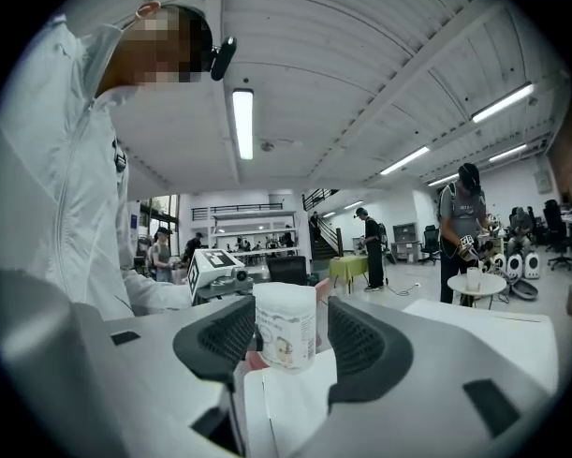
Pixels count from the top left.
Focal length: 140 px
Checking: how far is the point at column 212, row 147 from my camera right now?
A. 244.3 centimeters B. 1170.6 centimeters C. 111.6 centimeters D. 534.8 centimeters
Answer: A
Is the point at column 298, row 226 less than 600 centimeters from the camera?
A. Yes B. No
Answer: A
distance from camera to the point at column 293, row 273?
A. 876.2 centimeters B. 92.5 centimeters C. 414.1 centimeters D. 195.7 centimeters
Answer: D
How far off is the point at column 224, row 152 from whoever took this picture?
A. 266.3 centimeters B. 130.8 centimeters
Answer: A
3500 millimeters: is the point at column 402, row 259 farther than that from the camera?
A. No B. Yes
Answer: B
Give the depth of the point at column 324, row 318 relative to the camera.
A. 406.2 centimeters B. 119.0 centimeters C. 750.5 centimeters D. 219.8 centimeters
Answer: D
